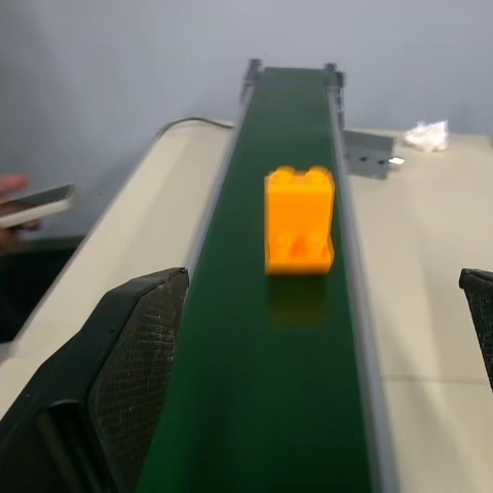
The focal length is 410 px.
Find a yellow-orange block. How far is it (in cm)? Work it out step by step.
Position in the image: (300, 221)
Opposite edges: (299, 172), (299, 273)
Size in the image = 273 − 172 = 101 px
True size ≈ 4.8 cm
Distance = focal length × true size / size in the image = 410 × 4.8 / 101 = 19.5 cm
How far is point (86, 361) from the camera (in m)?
0.06
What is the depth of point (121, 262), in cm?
33.2
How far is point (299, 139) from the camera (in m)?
0.34
